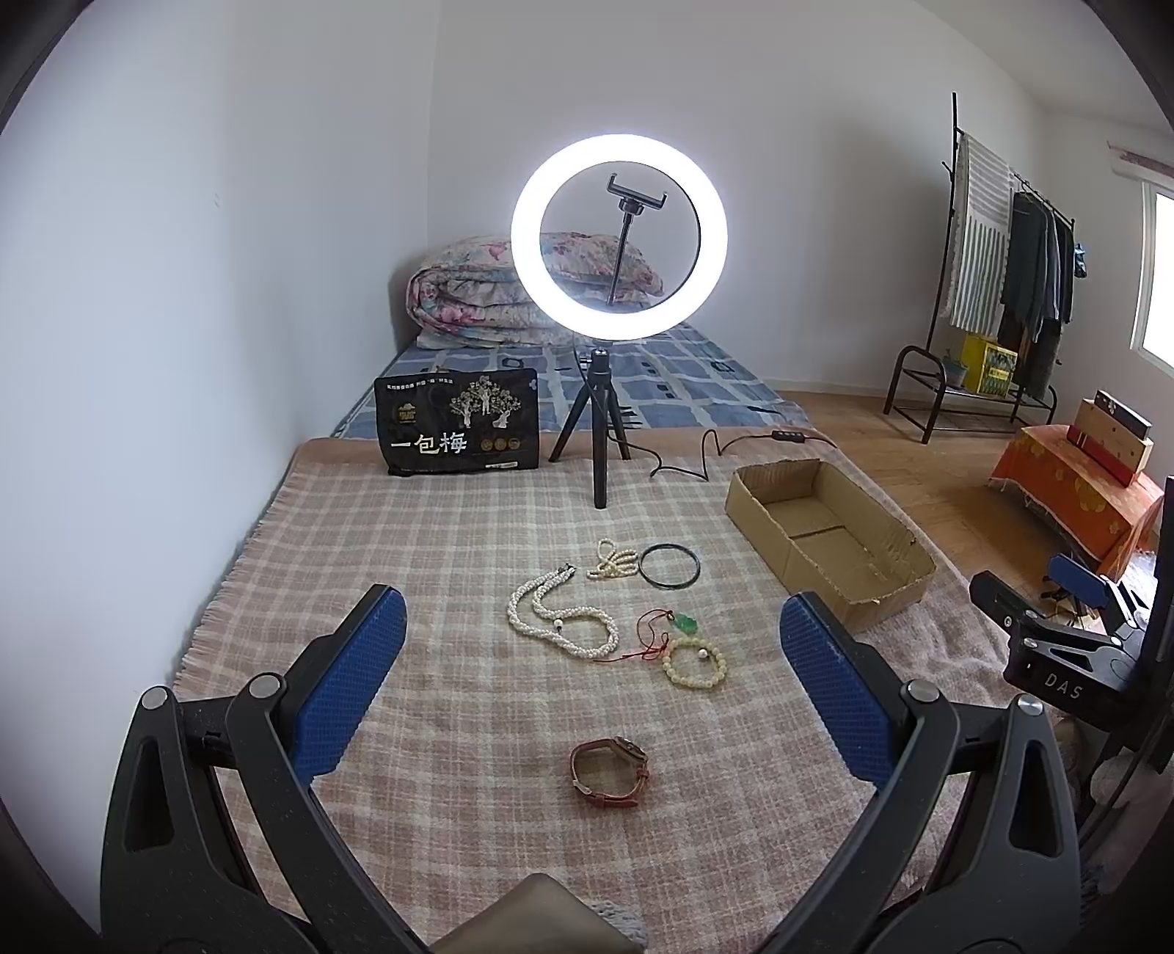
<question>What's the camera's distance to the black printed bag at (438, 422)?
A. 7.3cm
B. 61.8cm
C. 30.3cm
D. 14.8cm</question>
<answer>B</answer>
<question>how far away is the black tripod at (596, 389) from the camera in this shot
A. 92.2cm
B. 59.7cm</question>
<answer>B</answer>
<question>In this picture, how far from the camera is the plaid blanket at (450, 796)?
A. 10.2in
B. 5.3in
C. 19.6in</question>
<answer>A</answer>
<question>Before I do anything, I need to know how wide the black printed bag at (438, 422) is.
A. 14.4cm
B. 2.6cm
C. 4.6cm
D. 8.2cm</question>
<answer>A</answer>
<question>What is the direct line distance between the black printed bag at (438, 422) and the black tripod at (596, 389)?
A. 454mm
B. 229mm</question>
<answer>B</answer>
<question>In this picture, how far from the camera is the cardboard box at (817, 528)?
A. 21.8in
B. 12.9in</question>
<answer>A</answer>
